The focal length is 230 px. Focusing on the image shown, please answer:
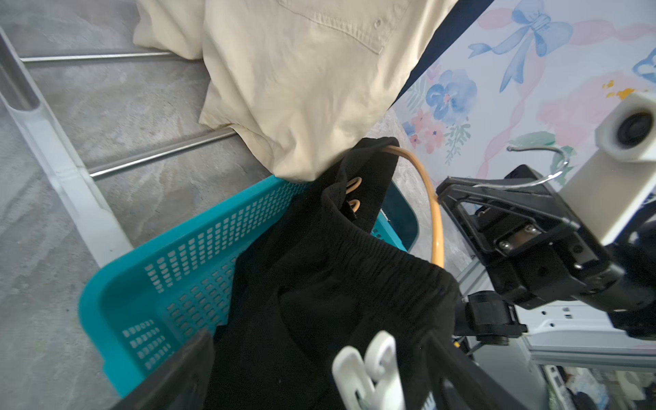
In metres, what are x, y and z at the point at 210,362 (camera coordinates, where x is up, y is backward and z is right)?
(-0.057, -0.091, -0.045)

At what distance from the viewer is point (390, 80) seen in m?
0.22

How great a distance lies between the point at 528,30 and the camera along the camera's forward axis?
0.55 meters

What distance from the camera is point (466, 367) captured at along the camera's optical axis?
0.229ft

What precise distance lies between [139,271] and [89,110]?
0.26m

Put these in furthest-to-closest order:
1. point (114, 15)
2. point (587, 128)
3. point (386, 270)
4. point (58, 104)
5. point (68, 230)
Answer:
point (587, 128) → point (114, 15) → point (58, 104) → point (68, 230) → point (386, 270)

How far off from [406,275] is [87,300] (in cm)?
23.6

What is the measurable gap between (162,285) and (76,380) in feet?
0.34

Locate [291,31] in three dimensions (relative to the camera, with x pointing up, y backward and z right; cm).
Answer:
(17.9, -24.7, -3.4)

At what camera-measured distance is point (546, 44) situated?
535 mm

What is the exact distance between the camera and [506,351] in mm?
619

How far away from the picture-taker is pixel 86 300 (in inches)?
6.94

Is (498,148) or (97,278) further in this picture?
(498,148)

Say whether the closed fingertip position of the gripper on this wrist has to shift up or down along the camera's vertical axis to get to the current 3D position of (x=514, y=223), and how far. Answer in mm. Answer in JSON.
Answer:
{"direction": "up", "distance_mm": 40}

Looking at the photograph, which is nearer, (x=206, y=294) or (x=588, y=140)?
(x=206, y=294)

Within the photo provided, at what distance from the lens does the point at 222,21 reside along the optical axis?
29.5 cm

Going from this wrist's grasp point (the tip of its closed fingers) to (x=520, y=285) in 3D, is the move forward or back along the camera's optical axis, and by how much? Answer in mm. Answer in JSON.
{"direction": "forward", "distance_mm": 79}

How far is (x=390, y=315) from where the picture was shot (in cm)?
13.1

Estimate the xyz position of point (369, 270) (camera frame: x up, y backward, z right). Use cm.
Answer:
(-3.7, -14.5, 2.9)

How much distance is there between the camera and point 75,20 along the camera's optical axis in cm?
35.3

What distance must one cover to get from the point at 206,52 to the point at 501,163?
2.440ft

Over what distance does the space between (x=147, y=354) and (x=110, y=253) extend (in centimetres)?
10.9

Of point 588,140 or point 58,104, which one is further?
point 588,140

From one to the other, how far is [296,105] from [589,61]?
65.9cm

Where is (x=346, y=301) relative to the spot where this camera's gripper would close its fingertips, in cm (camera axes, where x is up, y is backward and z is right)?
(-0.7, -5.6, 1.6)

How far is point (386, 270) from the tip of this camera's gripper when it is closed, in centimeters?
6.0

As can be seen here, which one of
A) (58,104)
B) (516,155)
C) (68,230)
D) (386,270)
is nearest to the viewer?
(386,270)
